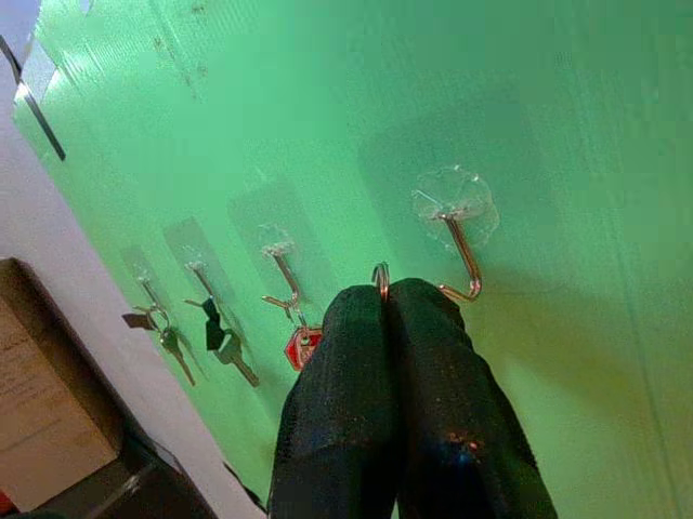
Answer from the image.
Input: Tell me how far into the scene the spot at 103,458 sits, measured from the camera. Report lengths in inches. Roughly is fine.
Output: ~30 in
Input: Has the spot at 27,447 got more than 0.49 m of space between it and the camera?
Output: yes
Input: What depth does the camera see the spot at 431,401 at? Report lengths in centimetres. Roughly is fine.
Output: ~6 cm
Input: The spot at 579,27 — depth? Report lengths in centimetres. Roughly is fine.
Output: ~8 cm
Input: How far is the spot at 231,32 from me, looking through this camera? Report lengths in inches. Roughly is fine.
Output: ~6 in
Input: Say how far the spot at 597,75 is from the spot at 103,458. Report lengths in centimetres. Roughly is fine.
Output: ~90 cm
